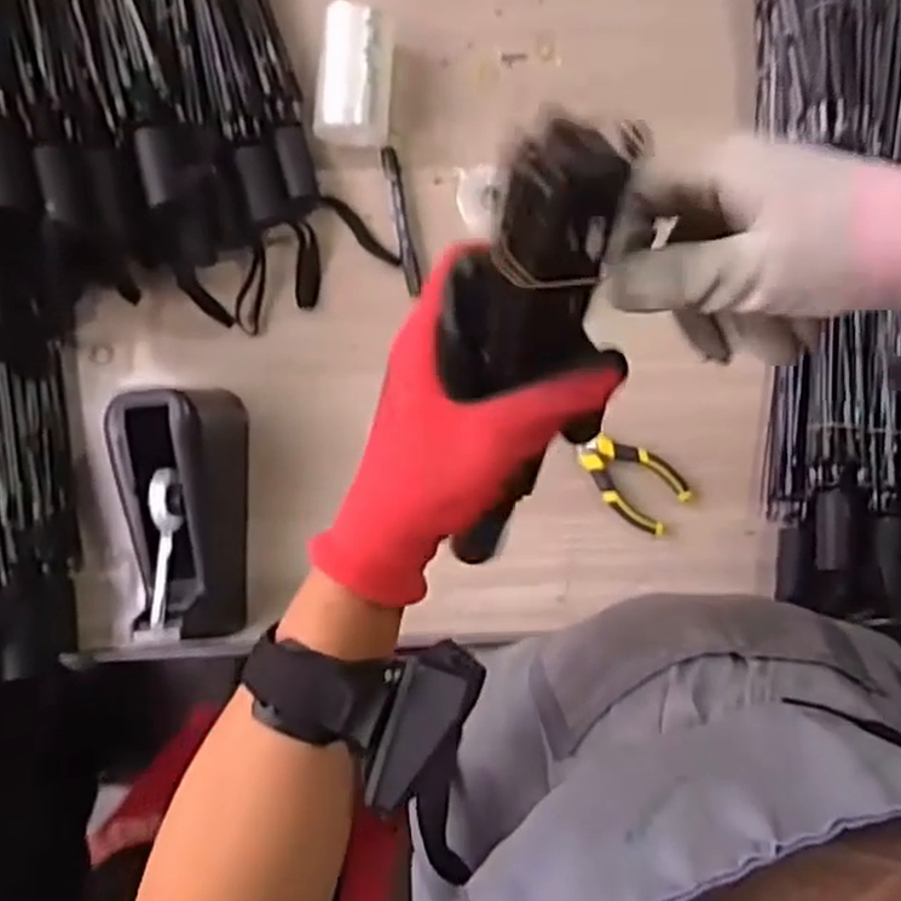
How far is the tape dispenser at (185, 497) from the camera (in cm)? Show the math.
Edge pixels: (172, 386), (172, 637)
Real size: about 19.7 cm
Size in the image = 637 - 386 = 251 px
Focal length: about 870 px
Depth = focal length * real size / size in the image = 870 * 19.7 / 251 = 68.3 cm
